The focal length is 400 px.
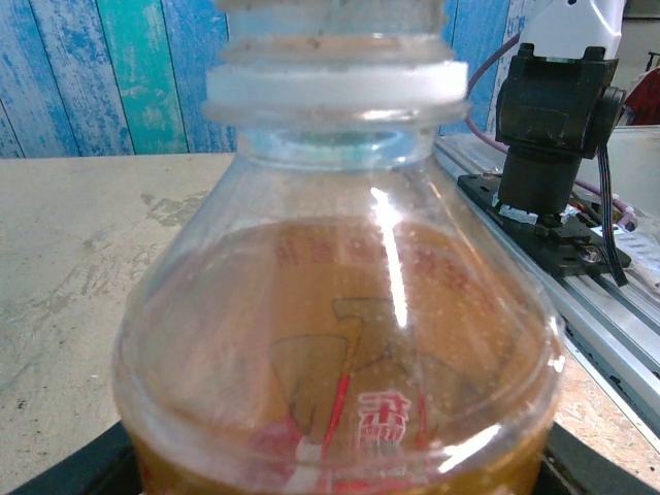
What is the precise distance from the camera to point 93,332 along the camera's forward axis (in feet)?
0.827

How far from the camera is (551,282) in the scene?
0.310 m

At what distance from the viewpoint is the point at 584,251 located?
0.330 m

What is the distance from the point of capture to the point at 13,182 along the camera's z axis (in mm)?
467

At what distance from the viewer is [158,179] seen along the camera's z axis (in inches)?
18.89

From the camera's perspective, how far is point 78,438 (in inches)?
7.45

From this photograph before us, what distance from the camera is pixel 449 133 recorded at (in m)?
0.670

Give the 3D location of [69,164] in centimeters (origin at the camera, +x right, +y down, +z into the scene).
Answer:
(-34.4, -11.0, 52.3)

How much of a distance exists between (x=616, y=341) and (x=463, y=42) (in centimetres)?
49.8

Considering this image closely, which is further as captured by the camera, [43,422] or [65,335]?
[65,335]

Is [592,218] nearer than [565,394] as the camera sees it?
No

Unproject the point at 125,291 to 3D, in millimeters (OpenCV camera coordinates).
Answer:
(-149, 31, 290)

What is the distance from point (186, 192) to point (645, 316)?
0.429 meters

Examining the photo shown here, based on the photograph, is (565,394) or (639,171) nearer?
(565,394)

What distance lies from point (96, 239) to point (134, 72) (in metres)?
0.324

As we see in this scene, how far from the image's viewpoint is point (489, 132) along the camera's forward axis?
665 mm

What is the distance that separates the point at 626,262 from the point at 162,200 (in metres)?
0.434

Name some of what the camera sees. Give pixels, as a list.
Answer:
- bottle (340, 340)
- white cap (335, 83)
